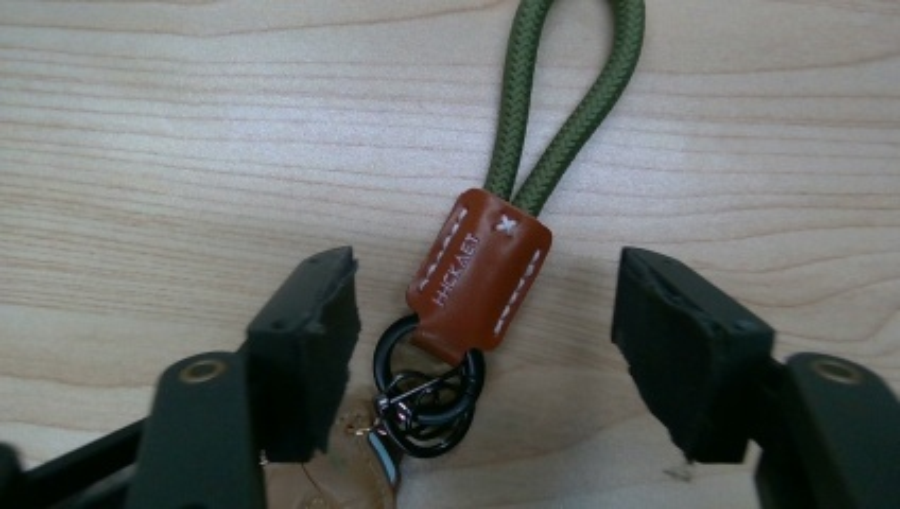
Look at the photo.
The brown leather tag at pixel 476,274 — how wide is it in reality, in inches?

1.0 in or so.

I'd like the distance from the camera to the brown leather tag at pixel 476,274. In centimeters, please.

Maybe 10.5 cm.

